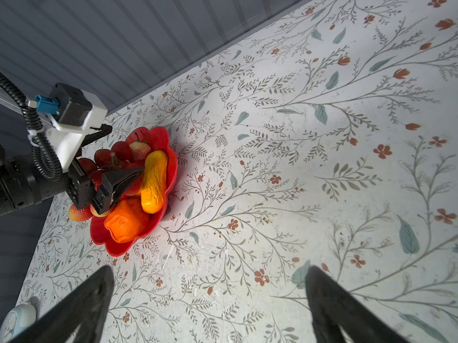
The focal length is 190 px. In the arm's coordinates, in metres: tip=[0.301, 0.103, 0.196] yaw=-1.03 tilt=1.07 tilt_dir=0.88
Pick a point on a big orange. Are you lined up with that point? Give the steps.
Big orange: at (126, 223)
Going straight down, the gripper lands at: (287, 278)
Gap right in the image ≈ -0.243 m
Gap up in the image ≈ 0.081 m
Image right, in the arm's axes = (cos(yaw), sin(yaw)) = (cos(-1.03), sin(-1.03)) = (0.515, -0.857)
Image up, in the arm's axes = (-sin(yaw), cos(yaw)) = (0.857, 0.515)
Move = gap right * image right + gap up * image up = -0.243 * (0.515, -0.857) + 0.081 * (0.857, 0.515) = (-0.056, 0.250) m
New position = tip + move = (0.301, 0.103) + (-0.056, 0.250) = (0.245, 0.353) m
Length of the move = sqrt((-0.056)^2 + 0.250^2) = 0.256 m
Lined up (within 0.02 m)? 0.256 >= 0.02, so no
